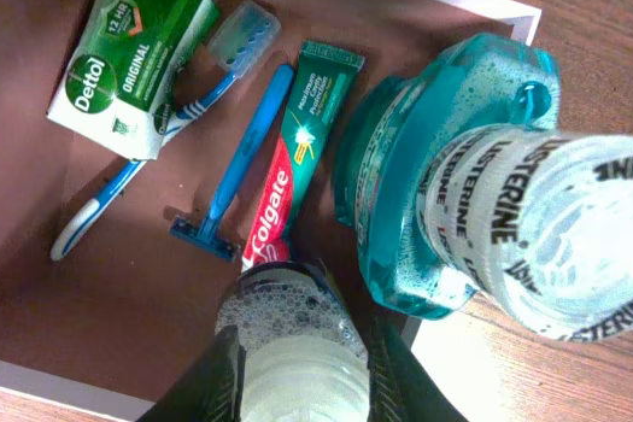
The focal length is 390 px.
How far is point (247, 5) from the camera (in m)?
0.20
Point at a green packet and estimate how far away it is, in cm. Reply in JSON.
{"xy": [148, 24], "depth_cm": 18.1}
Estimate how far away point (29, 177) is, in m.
0.21
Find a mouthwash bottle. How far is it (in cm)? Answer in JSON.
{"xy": [488, 83], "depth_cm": 9.3}
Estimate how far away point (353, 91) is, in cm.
21.8
